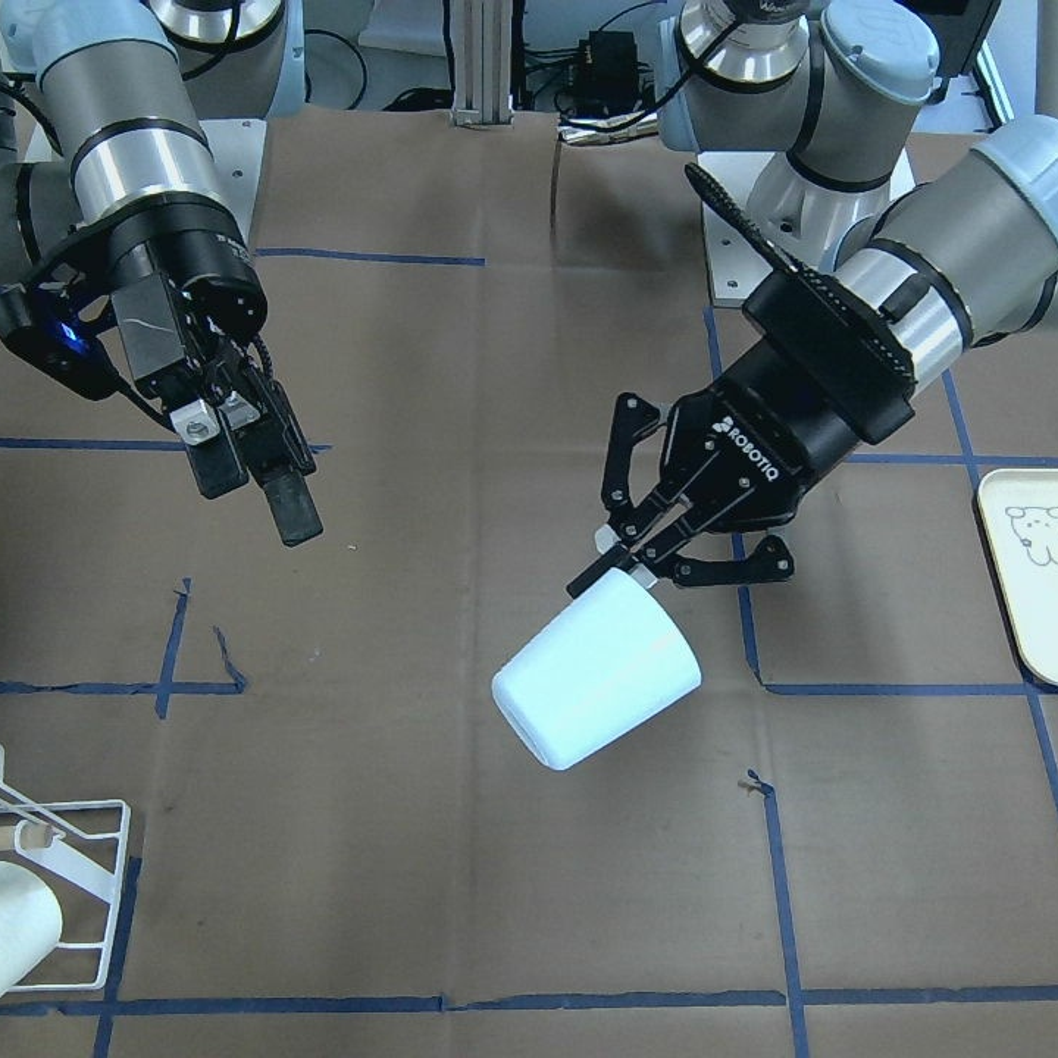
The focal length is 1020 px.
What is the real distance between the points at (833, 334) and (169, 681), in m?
0.629
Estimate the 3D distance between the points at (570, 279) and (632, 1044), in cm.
72.9
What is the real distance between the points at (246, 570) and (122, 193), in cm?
43.2
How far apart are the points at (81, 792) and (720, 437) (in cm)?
58.6
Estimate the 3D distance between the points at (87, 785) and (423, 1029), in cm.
32.2
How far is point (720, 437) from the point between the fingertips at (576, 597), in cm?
10.9
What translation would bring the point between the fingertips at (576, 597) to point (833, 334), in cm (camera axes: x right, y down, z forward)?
10.9, -11.8, -8.4
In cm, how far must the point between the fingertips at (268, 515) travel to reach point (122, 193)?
18.3
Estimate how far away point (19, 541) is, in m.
0.901
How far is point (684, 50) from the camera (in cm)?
91.6
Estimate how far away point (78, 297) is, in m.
0.546
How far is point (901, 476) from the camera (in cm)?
98.4
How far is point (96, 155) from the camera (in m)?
0.534
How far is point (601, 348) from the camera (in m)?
1.040
